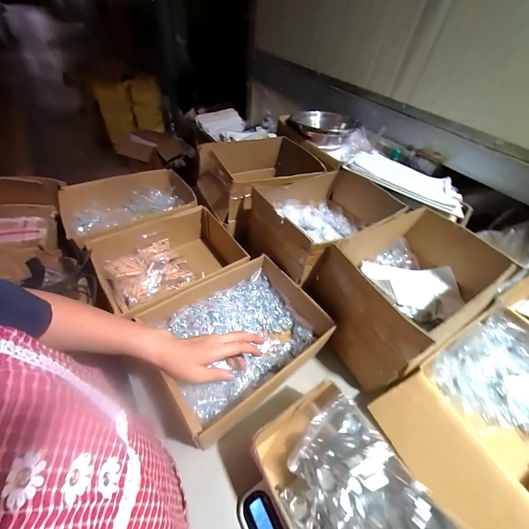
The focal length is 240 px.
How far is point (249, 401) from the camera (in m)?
0.455
